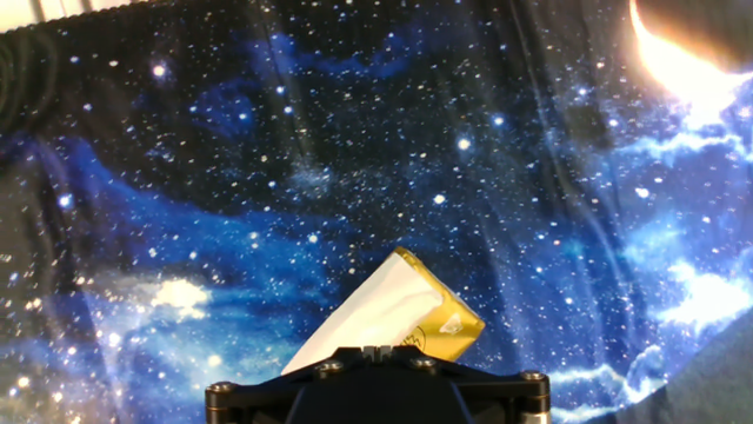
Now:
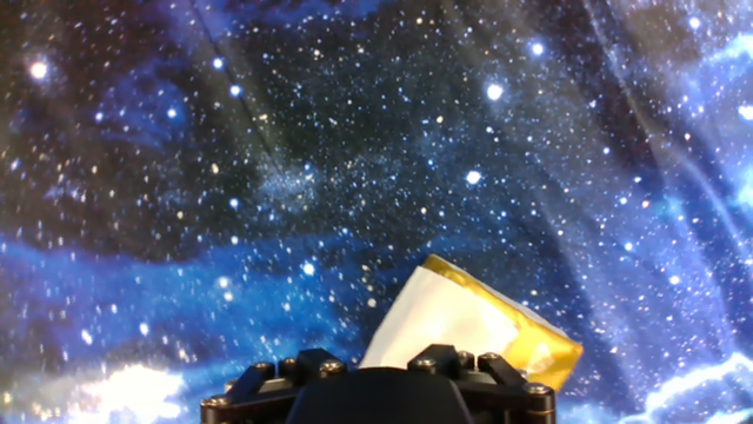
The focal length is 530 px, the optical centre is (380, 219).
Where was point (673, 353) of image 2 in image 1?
[559, 354]
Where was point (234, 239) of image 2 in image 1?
[267, 208]
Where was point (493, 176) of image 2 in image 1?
[453, 201]
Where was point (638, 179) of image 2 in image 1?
[554, 224]
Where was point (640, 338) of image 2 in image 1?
[536, 337]
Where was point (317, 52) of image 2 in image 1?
[347, 95]
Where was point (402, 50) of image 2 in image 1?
[406, 104]
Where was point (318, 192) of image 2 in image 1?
[330, 188]
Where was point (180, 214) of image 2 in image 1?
[234, 184]
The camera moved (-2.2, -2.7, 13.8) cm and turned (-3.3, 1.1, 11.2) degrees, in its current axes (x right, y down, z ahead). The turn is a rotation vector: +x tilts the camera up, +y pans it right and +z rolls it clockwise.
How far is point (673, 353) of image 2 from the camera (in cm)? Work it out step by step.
Same point in image 1: (559, 354)
Lens distortion: small
With the camera's turn undone = (559, 354) rotated by (3.3, -1.1, -11.2) degrees = (565, 286)
Shift in x = 565 - 673 = -108 px
Pixels from centre = 565 - 380 = 185 px
Depth = (focal length · move right - pixels from centre · move ahead) / shift = (530 · (-2.2) - 185 · 13.8) / (-108) = (-1166 - 2553) / (-108) = -3719 / (-108) = 34.4 cm
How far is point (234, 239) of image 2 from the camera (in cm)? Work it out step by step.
Same point in image 1: (267, 208)
Lens distortion: small
With the camera's turn undone = (267, 208) rotated by (3.3, -1.1, -11.2) degrees = (253, 201)
Shift in y = 201 - 239 = -38 px
Pixels from centre = 201 - 219 = -18 px
Depth = (focal length · move down - pixels from centre · move ahead) / shift = (530 · (-2.7) - (-18) · 13.8) / (-38) = (-1431 - (-248.4)) / (-38) = -1182.6 / (-38) = 31.1 cm
